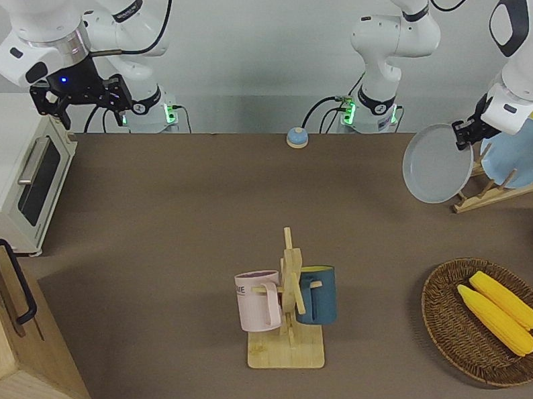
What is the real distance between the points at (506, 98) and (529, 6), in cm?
14.4
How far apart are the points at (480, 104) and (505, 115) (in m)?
0.087
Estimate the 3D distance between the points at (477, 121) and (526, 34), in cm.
18.8
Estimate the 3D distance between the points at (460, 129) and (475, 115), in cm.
3.9
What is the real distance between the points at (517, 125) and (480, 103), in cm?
10.3
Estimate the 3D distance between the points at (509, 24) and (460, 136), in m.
0.233
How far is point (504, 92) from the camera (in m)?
0.713
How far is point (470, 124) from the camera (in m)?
0.823
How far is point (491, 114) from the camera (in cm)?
71.4
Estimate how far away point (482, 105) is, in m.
0.784
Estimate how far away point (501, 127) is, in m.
0.713
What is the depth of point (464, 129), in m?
0.834
